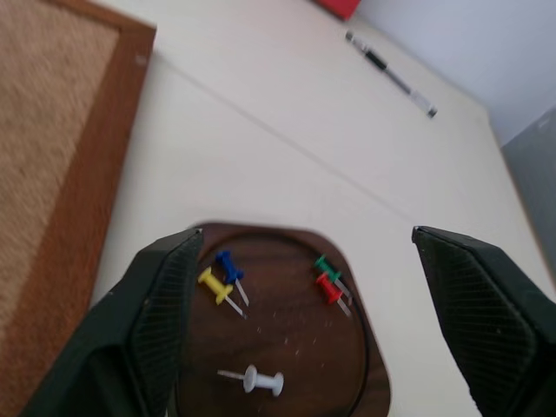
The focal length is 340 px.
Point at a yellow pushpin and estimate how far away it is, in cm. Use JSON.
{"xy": [222, 290], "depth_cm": 13.7}
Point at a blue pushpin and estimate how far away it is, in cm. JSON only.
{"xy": [234, 274], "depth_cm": 14.2}
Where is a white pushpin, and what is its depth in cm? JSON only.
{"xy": [252, 380], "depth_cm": 12.1}
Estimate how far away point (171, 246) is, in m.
0.08
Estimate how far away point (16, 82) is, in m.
0.14
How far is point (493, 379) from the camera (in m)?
0.07
